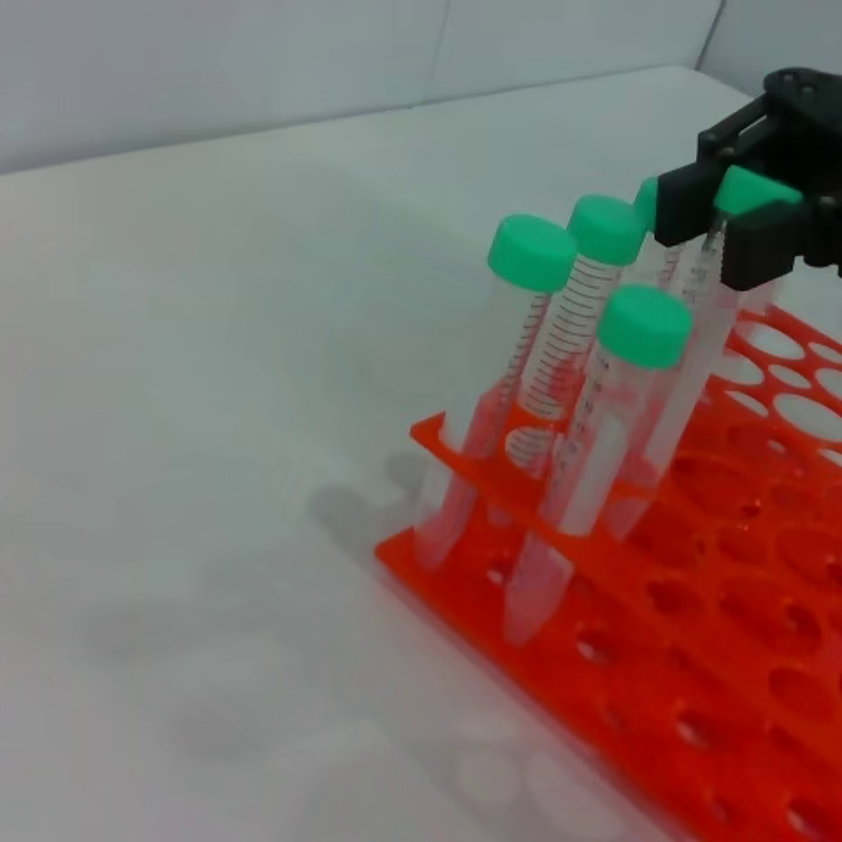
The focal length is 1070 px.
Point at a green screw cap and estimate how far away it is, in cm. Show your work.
Location: (532, 255)
Endpoints: (493, 239), (571, 268)
Apparent span = sqrt((571 - 493)^2 + (268 - 239)^2) = 83 px
Physical span ≈ 2.0 cm
Distance from the camera = focal length * physical span / apparent span = 1070 * 2.0 / 83 = 25.8 cm
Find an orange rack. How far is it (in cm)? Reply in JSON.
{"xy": [802, 658], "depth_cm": 26.4}
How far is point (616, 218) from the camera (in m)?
0.283
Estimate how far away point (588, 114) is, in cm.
73.8
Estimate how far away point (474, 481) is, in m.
0.283
